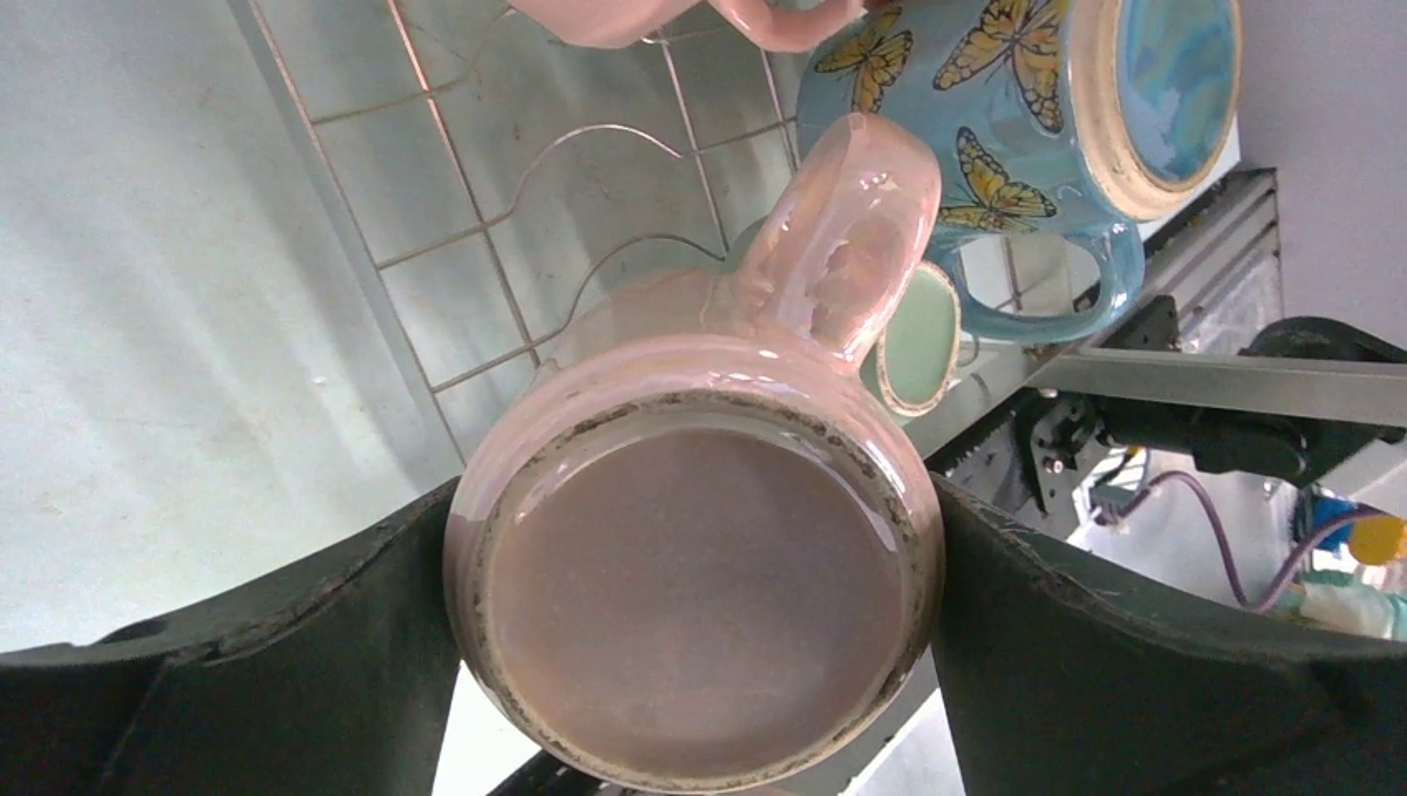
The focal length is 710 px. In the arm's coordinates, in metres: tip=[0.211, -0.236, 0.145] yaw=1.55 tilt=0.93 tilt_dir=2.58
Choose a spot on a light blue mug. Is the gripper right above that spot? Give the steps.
Light blue mug: pixel (1062, 95)
Spot straight below the gripper: (700, 485)
Error right in the image ≈ 0.095 m
Error up in the image ≈ 0.089 m
Image right, in the arm's axes = (cos(yaw), sin(yaw)) = (cos(1.55), sin(1.55)) = (0.021, 1.000)
Image up, in the arm's axes = (-sin(yaw), cos(yaw)) = (-1.000, 0.021)
Move = error right × image right + error up × image up = 0.095 × (0.021, 1.000) + 0.089 × (-1.000, 0.021) = (-0.087, 0.097) m
New position = tip + move = (0.211, -0.236) + (-0.087, 0.097) = (0.124, -0.139) m
Length of the move = √((-0.087)² + 0.097²) = 0.130 m
Lined up (within 0.02 m)? 0.130 ≥ 0.02, so no
